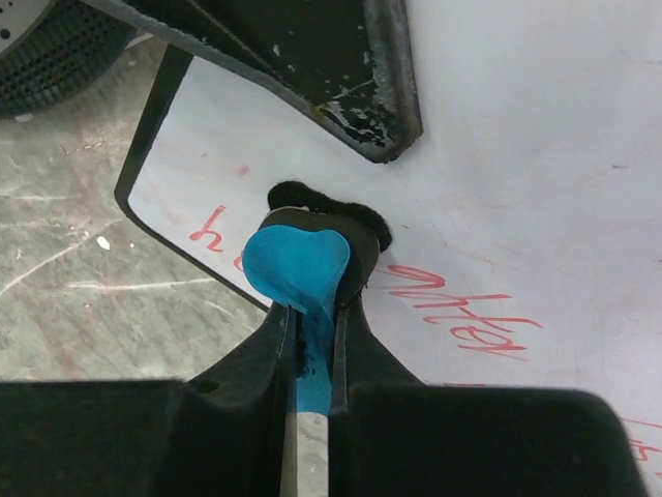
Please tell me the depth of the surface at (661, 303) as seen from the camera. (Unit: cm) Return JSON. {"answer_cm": 11.2}
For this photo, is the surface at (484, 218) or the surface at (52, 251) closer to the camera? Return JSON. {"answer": "surface at (484, 218)"}
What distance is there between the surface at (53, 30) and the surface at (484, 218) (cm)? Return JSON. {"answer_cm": 23.1}
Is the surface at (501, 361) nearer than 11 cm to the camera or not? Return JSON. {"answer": false}
